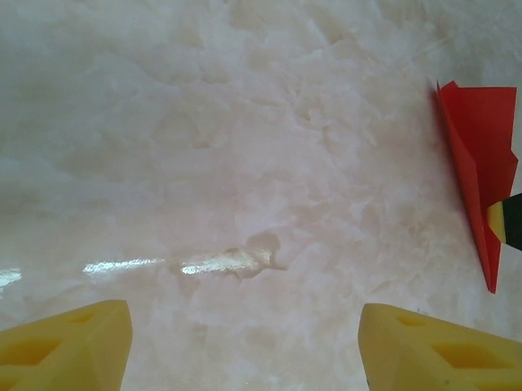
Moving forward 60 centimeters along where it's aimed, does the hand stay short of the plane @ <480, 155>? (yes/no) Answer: No
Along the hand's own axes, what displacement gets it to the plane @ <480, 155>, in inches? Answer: Go 8.7 inches right, 1.8 inches down and 9.6 inches forward.
